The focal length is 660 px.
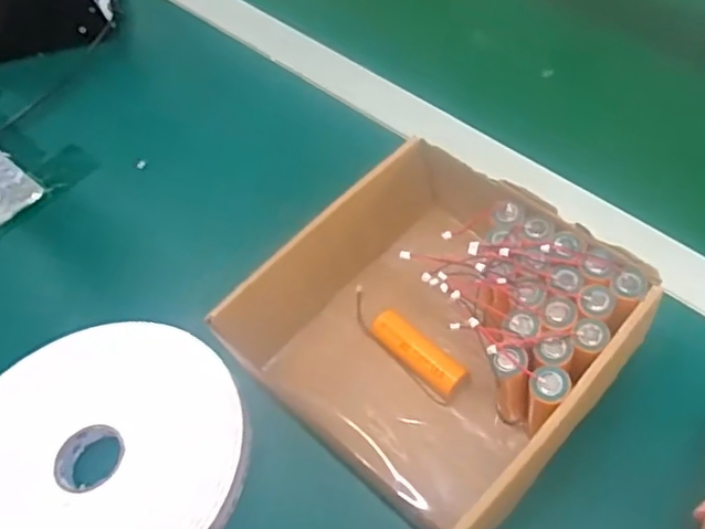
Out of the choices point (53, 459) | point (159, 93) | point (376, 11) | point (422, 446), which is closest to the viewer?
point (422, 446)

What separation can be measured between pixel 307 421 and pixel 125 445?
11.0cm

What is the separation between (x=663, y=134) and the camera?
1025 millimetres

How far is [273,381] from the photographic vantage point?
0.438 metres

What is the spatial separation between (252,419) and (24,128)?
37.8 cm

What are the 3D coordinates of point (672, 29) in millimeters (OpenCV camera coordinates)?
(498, -364, 953)

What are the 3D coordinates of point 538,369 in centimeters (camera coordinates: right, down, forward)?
(10.0, 5.6, 33.2)

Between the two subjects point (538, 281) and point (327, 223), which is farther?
point (327, 223)

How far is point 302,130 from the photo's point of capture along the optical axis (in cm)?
63.5

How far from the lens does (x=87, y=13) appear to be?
0.669 m

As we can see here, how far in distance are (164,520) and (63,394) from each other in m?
0.116

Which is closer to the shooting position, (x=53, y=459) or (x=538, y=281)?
(x=538, y=281)

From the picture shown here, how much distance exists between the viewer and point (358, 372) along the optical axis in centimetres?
43.7

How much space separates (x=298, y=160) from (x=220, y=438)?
0.995ft

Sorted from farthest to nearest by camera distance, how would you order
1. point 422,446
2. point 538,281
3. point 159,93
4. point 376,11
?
point 376,11, point 159,93, point 422,446, point 538,281

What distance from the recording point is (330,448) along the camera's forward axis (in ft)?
1.349

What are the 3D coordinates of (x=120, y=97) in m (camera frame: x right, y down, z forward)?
(-0.196, -0.147, 0.650)

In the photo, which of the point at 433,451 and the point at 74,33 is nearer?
the point at 433,451

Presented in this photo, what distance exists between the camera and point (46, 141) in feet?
2.094

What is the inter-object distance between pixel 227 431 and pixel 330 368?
7.3 cm

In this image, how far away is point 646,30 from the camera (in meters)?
0.989

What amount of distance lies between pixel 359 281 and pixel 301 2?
138.8 centimetres

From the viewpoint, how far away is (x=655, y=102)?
1023 millimetres
